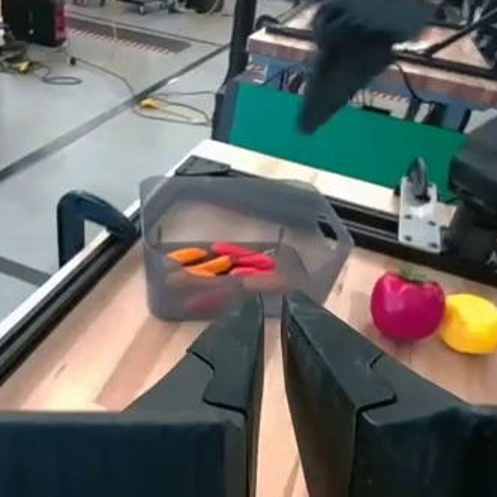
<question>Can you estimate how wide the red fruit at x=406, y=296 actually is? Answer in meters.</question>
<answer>I'd estimate 0.064 meters.</answer>
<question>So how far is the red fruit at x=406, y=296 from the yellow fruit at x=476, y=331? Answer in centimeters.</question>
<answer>About 7.4 centimeters, straight-line.</answer>
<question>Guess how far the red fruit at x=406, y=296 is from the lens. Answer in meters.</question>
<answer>0.443 meters, roughly.</answer>
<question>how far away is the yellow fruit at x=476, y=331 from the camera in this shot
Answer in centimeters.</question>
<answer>I'd estimate 44.7 centimeters.</answer>
